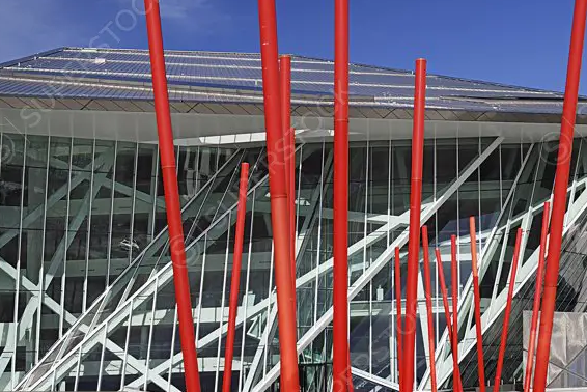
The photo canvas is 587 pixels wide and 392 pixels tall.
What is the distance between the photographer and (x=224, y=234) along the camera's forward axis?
3285 cm

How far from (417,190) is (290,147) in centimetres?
319

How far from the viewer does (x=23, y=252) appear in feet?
106

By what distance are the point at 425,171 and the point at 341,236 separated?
23259 millimetres

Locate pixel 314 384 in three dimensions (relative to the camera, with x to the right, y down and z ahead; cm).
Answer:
(73, 641, 3336)

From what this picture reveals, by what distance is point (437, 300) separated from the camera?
35.1 meters

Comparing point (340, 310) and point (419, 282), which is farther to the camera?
point (419, 282)

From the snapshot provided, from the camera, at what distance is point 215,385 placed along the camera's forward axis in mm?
32078

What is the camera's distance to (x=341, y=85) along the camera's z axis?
12102 millimetres

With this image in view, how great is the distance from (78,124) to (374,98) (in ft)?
30.8

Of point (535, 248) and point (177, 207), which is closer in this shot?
point (177, 207)

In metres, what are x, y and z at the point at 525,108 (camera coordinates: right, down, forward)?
(7.66, -2.90, 32.04)

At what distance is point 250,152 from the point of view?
33.0 meters

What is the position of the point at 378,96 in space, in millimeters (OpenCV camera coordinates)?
(2696, -3156, 31143)

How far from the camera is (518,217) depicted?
35557 mm

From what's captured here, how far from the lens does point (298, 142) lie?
33531mm

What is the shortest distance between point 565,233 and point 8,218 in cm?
1948

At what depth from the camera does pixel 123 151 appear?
32.9 m

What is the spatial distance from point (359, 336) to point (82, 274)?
9718 mm

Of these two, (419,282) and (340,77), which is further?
(419,282)

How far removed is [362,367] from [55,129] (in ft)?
43.0
